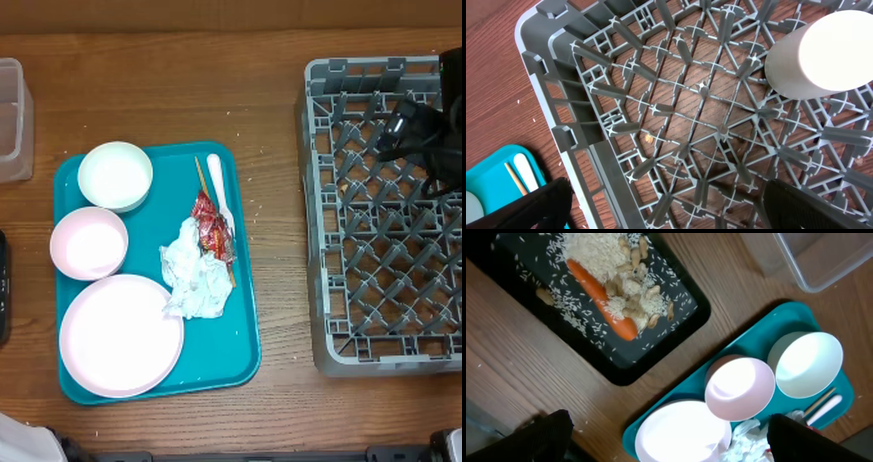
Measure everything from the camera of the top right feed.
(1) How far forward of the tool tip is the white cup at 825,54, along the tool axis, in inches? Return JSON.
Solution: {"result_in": 3.6}
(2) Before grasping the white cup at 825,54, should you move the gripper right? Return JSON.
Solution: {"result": true}
